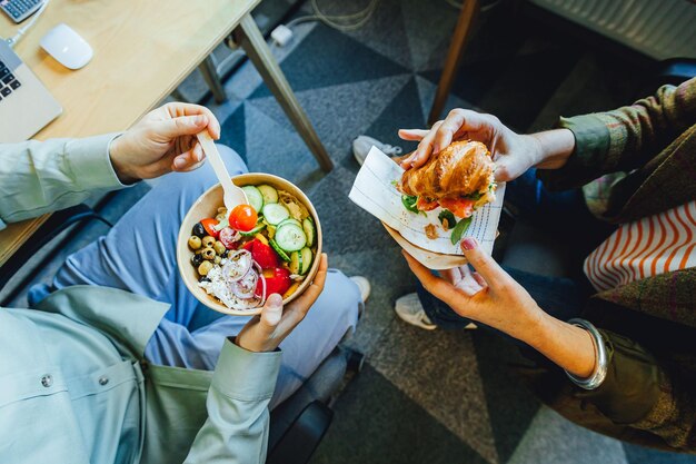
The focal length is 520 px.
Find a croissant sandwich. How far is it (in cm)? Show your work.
Pixel: (453, 179)
Endpoints: (401, 193), (494, 168)
Size in the image = √((494 - 401)² + (193 - 168)²) = 96 px
Actual size ≈ 10.3 cm
Distance = focal length · actual size / size in the image = 520 · 10.3 / 96 = 55.8 cm
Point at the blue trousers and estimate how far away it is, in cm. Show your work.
Pixel: (186, 316)
Endpoints: (99, 239), (329, 349)
Size in the image = √((329 - 99)² + (349 - 239)²) = 255 px
Actual size ≈ 31.9 cm
Distance = focal length · actual size / size in the image = 520 · 31.9 / 255 = 65.1 cm
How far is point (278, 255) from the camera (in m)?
0.560
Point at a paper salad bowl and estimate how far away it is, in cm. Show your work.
Pixel: (210, 210)
Endpoints: (180, 274), (302, 193)
Size in the image = √((302 - 180)² + (274 - 193)²) = 146 px
Actual size ≈ 15.8 cm
Distance = focal length · actual size / size in the image = 520 · 15.8 / 146 = 56.3 cm
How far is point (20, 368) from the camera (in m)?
0.486
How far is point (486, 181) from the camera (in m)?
0.552
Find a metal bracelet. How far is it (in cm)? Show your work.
Pixel: (598, 357)
Endpoints: (590, 323), (593, 388)
Size in the image = √((593 - 590)² + (388 - 323)²) = 65 px
Actual size ≈ 6.6 cm
Distance = focal length · actual size / size in the image = 520 · 6.6 / 65 = 52.8 cm
